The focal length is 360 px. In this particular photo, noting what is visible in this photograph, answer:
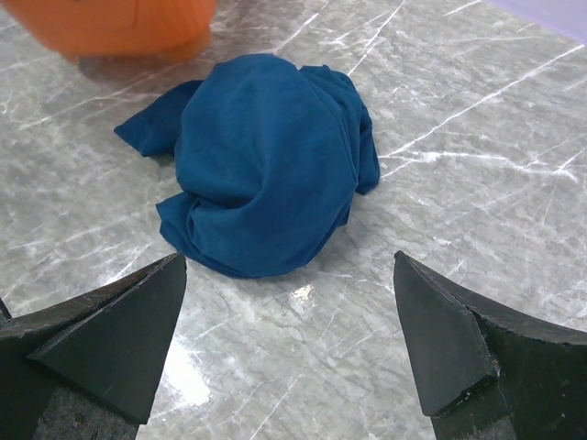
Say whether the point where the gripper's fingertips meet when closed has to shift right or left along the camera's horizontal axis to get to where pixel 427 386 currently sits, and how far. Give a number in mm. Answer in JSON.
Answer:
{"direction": "right", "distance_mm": 44}

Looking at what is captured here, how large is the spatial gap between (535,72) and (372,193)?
27.3cm

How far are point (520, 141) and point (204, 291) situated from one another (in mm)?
381

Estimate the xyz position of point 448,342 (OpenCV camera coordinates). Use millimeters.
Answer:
(39, 33, 94)

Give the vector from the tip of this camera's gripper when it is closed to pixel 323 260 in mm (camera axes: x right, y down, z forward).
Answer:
(28, 24, 211)

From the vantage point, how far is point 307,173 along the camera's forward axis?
0.284 m

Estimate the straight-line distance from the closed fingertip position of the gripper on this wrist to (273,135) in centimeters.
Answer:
15.9

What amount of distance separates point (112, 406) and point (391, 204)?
0.330 m

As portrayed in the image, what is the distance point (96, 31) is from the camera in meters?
0.431

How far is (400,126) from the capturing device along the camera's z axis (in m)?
0.426

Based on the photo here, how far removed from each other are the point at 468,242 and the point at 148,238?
1.090ft

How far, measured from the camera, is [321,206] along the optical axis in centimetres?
29.5

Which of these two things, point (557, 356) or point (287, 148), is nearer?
point (557, 356)

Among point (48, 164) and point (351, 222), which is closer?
point (351, 222)

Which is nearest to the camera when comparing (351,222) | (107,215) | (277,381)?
(277,381)

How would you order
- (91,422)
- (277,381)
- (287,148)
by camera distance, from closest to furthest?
(91,422)
(287,148)
(277,381)

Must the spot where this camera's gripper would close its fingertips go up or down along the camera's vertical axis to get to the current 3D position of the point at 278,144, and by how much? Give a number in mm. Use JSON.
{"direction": "up", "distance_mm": 75}

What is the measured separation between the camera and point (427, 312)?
10.9 centimetres

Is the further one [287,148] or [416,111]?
[416,111]

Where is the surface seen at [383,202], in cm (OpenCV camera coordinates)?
(8.8, -1.7, 38.4)

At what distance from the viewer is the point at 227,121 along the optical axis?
33.9 cm

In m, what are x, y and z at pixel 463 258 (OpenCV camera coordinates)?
(0.159, 0.039, 0.351)

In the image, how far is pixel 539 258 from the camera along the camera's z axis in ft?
1.132

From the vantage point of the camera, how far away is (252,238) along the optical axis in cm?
28.5

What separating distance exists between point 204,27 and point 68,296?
1.199 feet

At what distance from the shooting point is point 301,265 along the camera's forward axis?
1.104ft

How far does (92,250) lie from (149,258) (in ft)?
0.219
